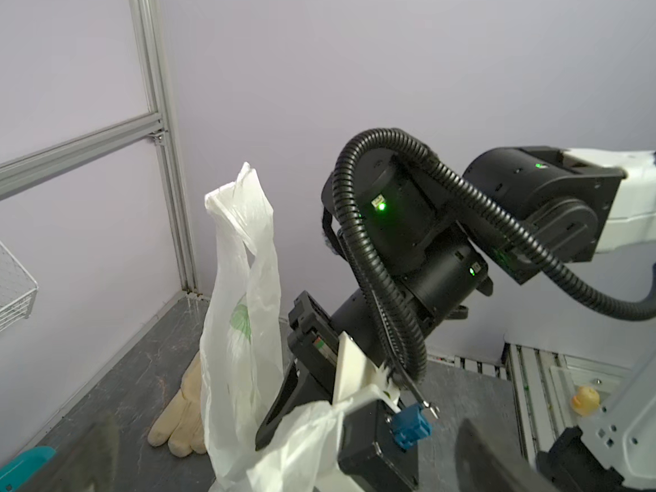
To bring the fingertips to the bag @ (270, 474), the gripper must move 0 cm to the left, 10 cm down and 5 cm forward.
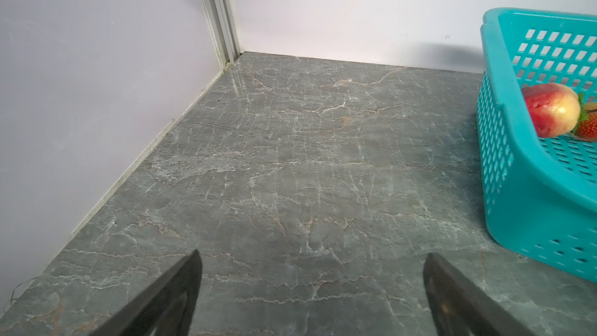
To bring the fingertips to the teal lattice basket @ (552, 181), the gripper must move 12 cm to the right, 2 cm up and 2 cm forward.
